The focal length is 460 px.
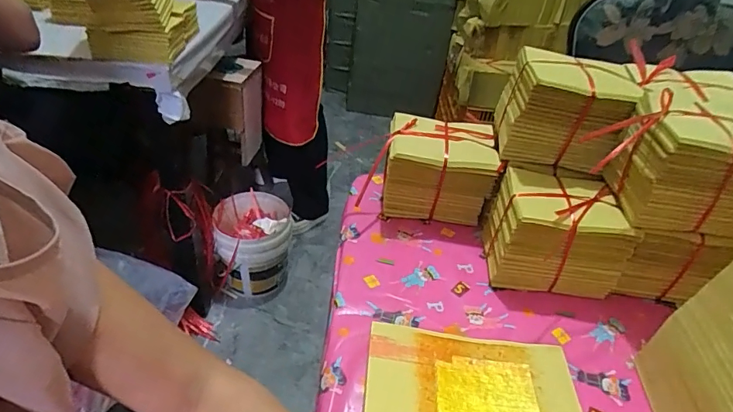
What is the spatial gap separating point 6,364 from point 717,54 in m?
1.420

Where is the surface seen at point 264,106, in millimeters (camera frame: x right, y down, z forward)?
(-363, -355, 1630)

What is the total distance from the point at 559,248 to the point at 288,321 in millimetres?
1064

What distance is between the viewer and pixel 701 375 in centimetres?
47.2

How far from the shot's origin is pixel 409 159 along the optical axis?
67.9cm

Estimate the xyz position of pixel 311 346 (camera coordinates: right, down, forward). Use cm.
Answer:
(-17.0, 43.2, 140.7)

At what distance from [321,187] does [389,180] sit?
4.052 ft

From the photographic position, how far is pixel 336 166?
7.352 feet

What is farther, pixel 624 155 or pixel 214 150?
pixel 214 150

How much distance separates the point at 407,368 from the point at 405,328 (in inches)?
2.02

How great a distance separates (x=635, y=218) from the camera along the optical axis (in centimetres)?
57.6

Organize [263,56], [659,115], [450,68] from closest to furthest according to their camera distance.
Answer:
[659,115]
[263,56]
[450,68]

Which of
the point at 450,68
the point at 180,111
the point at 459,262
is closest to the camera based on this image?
the point at 459,262

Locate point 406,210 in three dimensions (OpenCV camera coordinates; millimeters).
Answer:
(65, 7, 742)

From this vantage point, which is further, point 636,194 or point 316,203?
point 316,203

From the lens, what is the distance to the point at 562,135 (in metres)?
0.645

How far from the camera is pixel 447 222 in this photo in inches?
29.25

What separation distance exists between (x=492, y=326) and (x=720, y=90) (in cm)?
44.5

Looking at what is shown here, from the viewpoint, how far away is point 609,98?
60.9 cm

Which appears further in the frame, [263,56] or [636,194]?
[263,56]

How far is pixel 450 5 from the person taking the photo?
2.168 meters

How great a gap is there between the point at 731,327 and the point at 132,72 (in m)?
1.070

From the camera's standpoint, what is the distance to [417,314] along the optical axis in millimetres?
605
